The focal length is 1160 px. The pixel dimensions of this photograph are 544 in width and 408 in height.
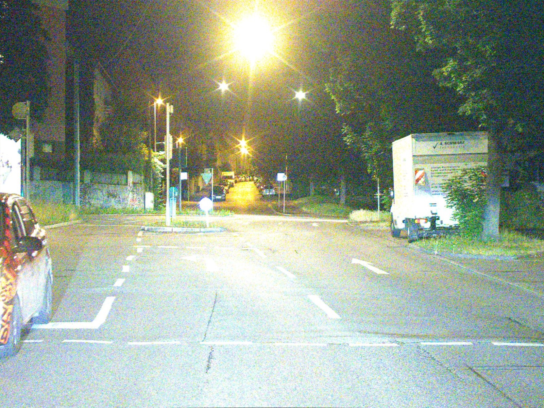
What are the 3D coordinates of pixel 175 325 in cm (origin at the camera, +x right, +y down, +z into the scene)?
(-108, 135, 1301)

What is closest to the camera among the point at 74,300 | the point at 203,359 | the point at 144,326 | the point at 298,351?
the point at 203,359

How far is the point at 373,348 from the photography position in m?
11.4

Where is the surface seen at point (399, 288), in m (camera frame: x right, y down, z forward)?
(1.98, 1.31, 18.10)

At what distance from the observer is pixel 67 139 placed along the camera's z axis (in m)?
72.6

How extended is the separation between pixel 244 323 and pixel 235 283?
17.7ft

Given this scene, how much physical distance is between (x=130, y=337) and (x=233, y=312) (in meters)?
2.76

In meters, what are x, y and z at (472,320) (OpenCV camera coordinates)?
(2.43, 1.40, 14.12)

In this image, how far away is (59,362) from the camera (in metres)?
10.2

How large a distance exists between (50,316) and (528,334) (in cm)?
528

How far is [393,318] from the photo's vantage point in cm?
1412

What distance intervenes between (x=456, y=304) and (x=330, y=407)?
8009mm

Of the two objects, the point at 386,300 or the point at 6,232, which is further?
the point at 386,300

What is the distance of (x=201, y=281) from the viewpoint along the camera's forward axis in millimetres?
18771

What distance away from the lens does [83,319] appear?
44.9 ft

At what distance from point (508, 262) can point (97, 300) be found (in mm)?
11473

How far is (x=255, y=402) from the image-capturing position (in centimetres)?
840

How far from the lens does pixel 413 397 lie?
869cm

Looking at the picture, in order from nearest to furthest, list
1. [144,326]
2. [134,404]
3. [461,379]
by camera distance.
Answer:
[134,404] < [461,379] < [144,326]

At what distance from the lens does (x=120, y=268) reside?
21.6 meters

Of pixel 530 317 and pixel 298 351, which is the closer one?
pixel 298 351

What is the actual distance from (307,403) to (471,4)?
18992 mm
